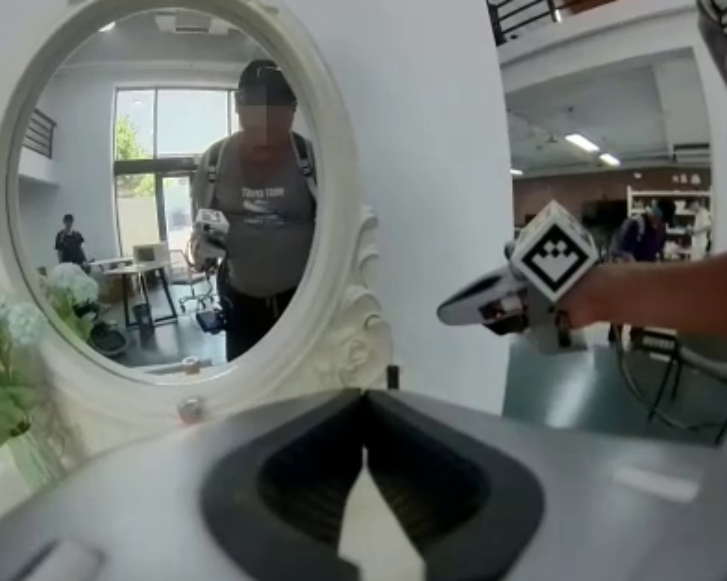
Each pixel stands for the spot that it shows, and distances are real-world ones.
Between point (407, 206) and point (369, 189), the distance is 96 mm.
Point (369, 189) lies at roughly 447 mm from the camera.
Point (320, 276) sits 422 mm from the camera.
